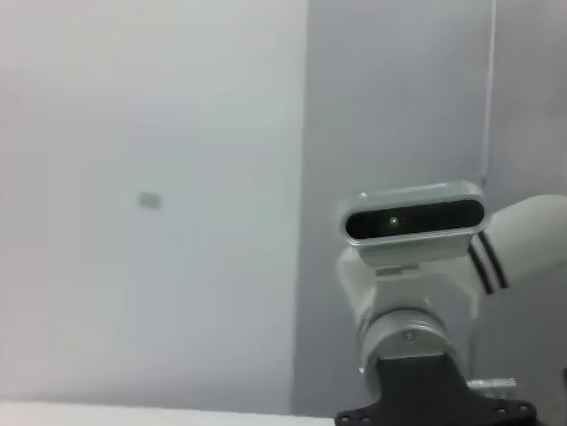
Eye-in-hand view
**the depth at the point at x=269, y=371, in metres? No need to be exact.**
approx. 0.91 m

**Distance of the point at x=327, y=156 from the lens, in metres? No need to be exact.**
approx. 0.93 m

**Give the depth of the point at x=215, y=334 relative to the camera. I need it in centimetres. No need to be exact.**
approx. 89 cm

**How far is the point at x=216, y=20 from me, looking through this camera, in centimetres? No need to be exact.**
approx. 87 cm

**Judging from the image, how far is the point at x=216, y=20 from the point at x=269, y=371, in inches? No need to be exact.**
approx. 17 in

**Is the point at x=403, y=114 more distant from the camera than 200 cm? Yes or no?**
no

